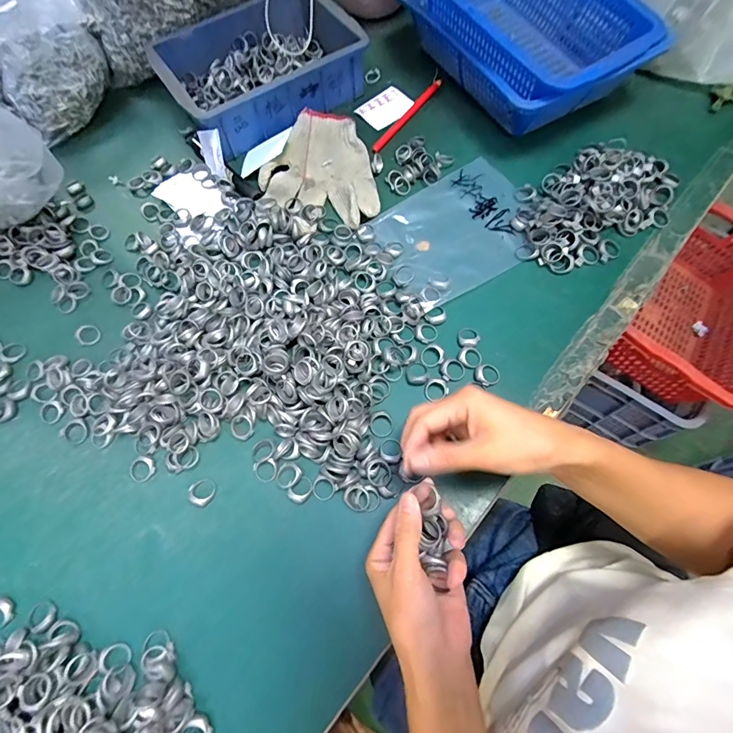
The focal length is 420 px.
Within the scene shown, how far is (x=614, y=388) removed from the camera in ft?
2.88

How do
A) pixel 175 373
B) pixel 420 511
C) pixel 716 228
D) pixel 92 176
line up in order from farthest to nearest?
1. pixel 716 228
2. pixel 92 176
3. pixel 175 373
4. pixel 420 511

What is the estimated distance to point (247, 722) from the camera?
1.042ft

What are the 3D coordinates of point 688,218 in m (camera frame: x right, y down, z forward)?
(0.370, -0.169, 0.484)

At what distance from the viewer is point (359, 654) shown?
335mm

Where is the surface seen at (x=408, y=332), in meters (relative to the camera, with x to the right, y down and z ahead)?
(0.043, -0.035, 0.440)

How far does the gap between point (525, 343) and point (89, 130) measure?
0.67m

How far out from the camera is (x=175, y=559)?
0.36 m

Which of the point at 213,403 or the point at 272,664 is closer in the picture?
the point at 272,664

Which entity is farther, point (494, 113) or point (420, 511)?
point (494, 113)

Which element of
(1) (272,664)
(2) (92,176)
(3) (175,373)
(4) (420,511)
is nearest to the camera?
(4) (420,511)

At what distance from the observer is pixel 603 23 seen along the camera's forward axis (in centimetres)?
55.3

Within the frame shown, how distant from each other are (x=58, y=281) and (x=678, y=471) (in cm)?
63.7

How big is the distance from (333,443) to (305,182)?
32.6 cm

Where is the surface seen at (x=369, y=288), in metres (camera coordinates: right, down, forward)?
(0.003, -0.086, 0.460)

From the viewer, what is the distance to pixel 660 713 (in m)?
0.21

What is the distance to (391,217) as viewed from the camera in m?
0.50

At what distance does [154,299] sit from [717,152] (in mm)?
704

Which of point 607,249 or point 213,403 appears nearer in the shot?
point 213,403

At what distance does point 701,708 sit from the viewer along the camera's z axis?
0.646ft

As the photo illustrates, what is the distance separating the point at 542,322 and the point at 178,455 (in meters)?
0.38

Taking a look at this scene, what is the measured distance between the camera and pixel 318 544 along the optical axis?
36.5cm

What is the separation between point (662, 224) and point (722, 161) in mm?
149
